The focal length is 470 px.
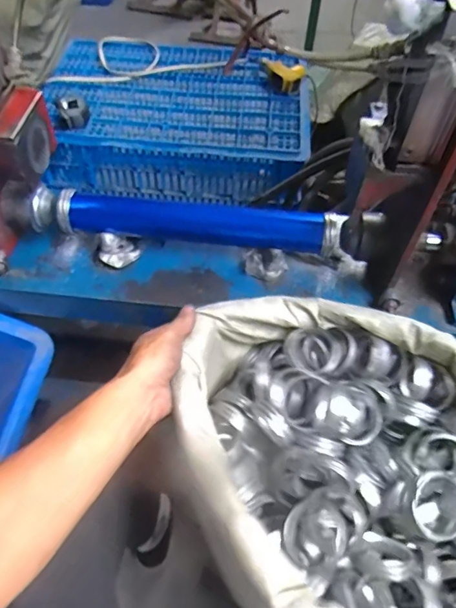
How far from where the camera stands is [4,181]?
0.59 meters

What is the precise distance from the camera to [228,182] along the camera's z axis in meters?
1.05

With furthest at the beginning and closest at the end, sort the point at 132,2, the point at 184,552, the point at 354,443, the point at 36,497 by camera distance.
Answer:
the point at 132,2, the point at 184,552, the point at 354,443, the point at 36,497

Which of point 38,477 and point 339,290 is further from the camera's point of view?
point 339,290

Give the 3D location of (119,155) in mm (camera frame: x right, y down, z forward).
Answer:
(-240, -328, 1028)

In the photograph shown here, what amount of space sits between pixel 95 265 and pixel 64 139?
506mm

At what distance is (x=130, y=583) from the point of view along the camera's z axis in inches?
32.34

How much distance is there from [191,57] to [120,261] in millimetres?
819

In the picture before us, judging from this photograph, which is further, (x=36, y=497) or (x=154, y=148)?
(x=154, y=148)

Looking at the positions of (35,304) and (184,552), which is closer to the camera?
(35,304)

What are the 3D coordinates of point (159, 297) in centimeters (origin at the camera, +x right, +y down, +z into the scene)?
(-8.7, -0.8, 59.9)

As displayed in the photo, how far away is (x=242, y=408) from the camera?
1.704 feet

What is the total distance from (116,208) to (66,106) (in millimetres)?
474

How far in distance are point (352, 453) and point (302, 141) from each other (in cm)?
70.9

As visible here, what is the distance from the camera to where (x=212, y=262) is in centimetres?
63.9

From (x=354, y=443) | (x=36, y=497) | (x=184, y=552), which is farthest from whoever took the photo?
(x=184, y=552)

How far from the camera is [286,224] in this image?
60.0cm

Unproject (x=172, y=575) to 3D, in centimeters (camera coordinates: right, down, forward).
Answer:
(-10.2, 49.7, 85.4)

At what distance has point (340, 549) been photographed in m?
0.40

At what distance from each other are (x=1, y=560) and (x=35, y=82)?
3.111 ft

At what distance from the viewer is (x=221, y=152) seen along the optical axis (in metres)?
0.99

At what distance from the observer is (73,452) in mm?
368

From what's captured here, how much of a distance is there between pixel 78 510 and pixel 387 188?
413 mm
